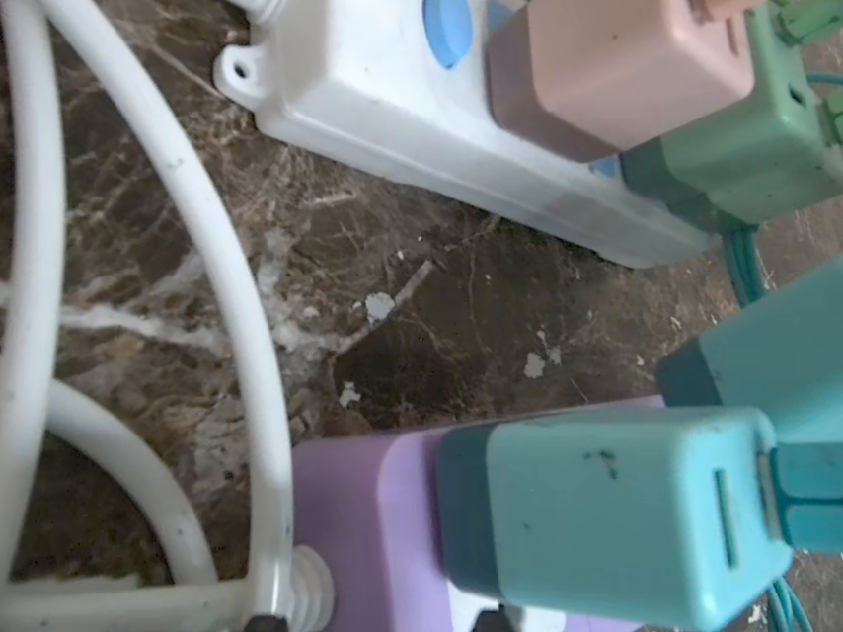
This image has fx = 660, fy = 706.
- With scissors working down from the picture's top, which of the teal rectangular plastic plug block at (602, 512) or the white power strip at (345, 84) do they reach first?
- The white power strip
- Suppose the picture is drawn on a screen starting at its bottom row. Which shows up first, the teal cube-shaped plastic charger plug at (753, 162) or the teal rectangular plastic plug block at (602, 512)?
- The teal rectangular plastic plug block
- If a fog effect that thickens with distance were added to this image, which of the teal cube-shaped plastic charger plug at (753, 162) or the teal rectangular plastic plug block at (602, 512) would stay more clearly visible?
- The teal rectangular plastic plug block
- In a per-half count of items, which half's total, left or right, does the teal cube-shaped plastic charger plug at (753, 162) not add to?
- Left
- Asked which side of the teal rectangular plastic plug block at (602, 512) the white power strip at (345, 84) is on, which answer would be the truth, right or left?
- Left
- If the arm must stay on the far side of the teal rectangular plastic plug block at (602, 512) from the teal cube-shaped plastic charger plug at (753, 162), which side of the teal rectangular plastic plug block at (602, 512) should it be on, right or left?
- Left
